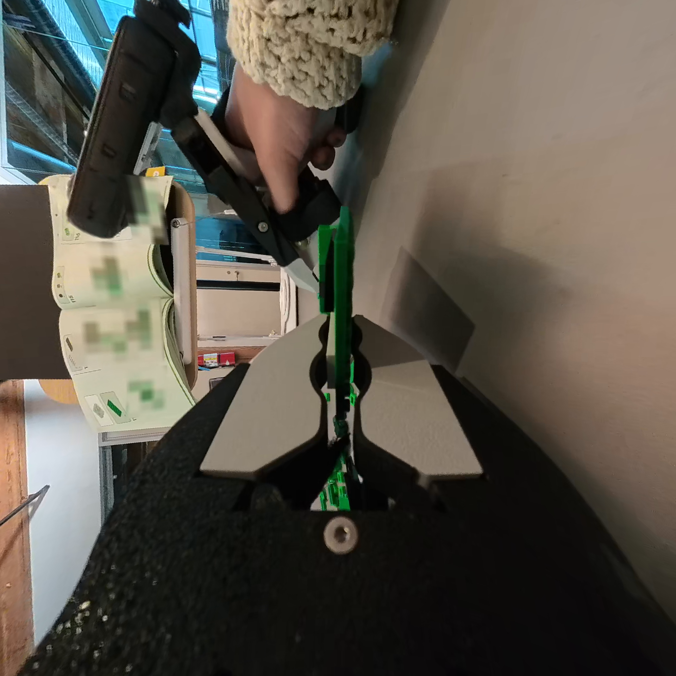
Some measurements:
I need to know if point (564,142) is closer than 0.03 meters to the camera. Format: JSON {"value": false}
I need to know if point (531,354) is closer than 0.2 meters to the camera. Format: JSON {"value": true}
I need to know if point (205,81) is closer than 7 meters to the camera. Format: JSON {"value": true}
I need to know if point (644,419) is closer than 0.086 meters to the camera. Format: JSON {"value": true}
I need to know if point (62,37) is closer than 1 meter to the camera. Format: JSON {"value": false}
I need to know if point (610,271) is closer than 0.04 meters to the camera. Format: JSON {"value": false}
